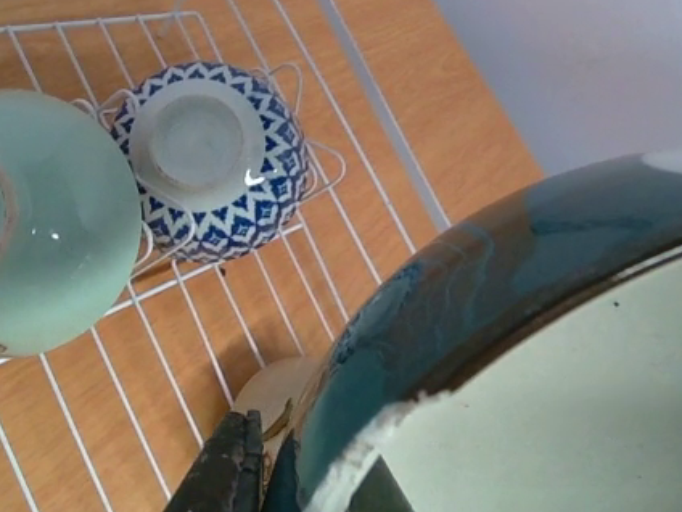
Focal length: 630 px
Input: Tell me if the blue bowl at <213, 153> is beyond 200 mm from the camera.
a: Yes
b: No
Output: a
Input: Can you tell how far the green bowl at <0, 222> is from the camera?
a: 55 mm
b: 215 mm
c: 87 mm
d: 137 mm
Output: b
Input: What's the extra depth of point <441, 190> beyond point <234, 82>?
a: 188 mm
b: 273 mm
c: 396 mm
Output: b
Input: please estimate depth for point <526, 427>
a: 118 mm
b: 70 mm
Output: a
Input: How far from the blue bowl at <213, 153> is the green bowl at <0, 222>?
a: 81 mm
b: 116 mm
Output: b
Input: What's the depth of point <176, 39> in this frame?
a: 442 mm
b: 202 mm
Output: a
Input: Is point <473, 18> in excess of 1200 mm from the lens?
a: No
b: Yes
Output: a
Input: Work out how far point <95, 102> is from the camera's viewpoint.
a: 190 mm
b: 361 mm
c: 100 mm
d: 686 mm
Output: b
